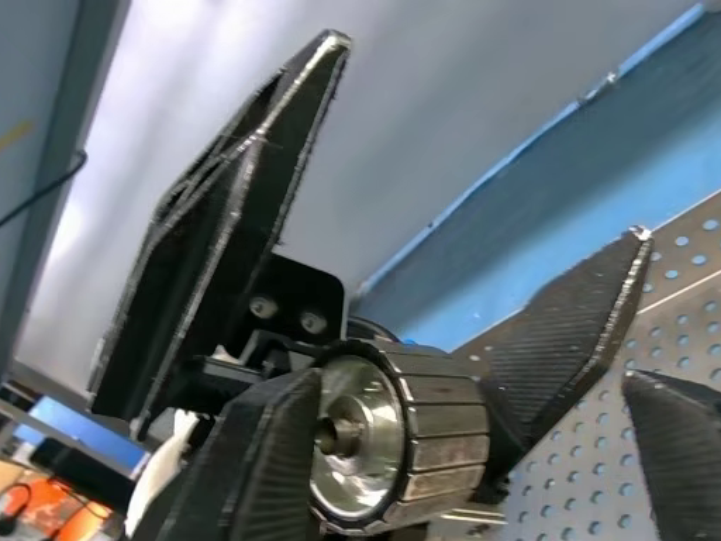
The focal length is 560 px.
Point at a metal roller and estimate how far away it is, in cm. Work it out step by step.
Location: (400, 437)
Edge pixels: (397, 527), (404, 344)
Apparent size = sqrt((404 - 397)^2 + (527 - 344)^2) = 183 px
Physical size: about 3.4 cm
Depth = focal length * physical size / apparent size = 560 * 3.4 / 183 = 10.4 cm
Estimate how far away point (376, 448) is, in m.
0.102
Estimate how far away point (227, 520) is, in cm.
6.1
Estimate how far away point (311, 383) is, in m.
0.092
